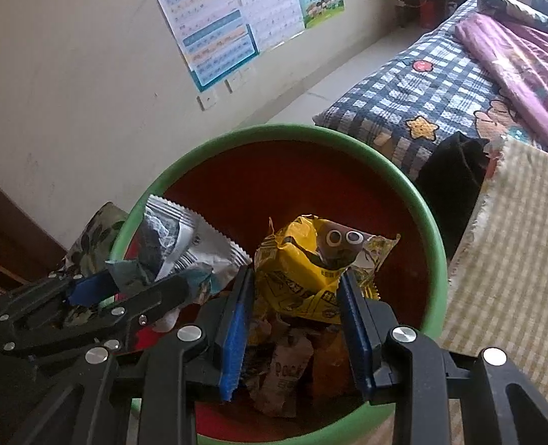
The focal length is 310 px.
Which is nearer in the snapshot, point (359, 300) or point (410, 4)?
point (359, 300)

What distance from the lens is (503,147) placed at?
9.36 inches

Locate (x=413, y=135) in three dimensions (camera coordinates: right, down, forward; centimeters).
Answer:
(35.5, -21.8, 70.8)

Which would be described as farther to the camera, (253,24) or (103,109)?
(253,24)

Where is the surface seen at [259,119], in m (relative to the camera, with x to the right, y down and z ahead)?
(-0.085, -0.579, 1.682)

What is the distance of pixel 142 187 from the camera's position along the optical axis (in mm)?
1385

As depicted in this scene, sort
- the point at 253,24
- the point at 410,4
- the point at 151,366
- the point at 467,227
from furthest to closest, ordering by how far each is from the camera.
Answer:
the point at 410,4 → the point at 253,24 → the point at 467,227 → the point at 151,366

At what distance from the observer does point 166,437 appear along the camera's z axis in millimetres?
46

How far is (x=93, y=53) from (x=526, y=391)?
1.33 metres

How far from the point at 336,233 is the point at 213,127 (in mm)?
1483

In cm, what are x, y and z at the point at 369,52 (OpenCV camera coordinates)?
(69.2, -124.1, 193.7)

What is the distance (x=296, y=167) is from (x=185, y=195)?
0.324ft

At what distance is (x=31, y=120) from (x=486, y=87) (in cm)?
164.0

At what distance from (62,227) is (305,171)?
1350 millimetres

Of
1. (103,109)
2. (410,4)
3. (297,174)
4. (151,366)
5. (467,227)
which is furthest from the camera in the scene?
(410,4)

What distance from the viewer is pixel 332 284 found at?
0.13 m

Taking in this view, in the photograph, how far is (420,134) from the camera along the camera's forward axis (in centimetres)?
70.1

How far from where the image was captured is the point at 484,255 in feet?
0.63

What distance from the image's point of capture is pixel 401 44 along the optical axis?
1.93m

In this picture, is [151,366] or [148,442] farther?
[151,366]

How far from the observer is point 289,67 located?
1.62 metres

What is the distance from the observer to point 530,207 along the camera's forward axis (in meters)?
0.20

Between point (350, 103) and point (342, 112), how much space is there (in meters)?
0.04
